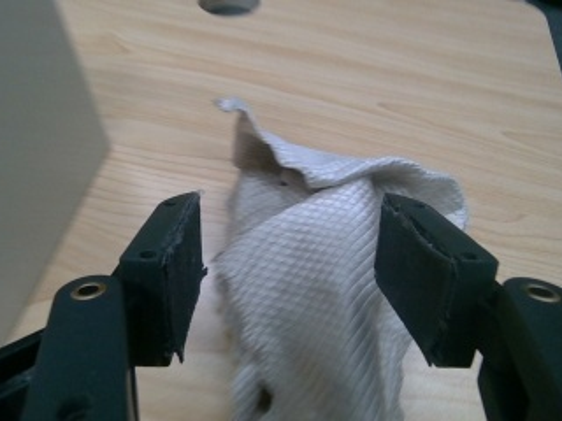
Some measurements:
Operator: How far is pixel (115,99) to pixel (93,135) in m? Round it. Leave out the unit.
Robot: 0.05
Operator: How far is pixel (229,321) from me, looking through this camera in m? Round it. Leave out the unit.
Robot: 0.15
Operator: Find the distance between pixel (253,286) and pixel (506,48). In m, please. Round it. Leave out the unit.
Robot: 0.28
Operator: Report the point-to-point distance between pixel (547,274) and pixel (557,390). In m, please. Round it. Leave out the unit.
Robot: 0.16
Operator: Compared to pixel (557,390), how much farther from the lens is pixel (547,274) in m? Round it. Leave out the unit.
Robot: 0.14
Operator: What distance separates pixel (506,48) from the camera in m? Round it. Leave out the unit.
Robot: 0.29
